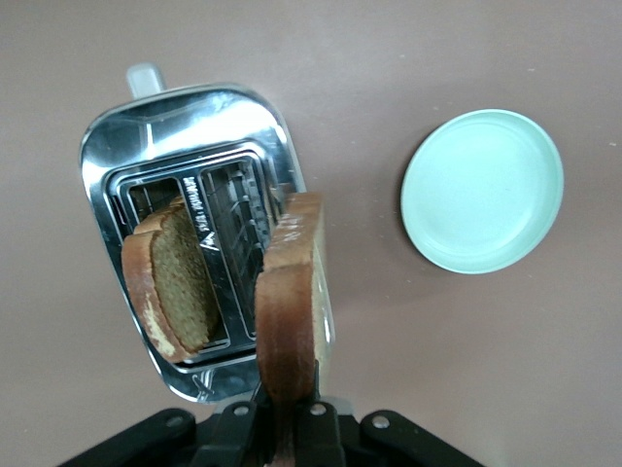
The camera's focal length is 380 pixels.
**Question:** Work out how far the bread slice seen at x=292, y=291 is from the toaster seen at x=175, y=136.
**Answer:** approx 7.0 inches

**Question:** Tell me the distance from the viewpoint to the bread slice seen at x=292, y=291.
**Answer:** 4.8 inches from the camera.

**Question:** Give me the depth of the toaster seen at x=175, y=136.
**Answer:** I'd estimate 10.0 inches.

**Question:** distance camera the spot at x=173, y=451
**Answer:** Roughly 4.1 inches from the viewpoint.

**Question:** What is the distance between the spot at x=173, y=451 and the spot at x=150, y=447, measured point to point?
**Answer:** The distance is about 0.3 inches.

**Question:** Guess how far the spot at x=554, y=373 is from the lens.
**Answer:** I'd estimate 21.9 inches.

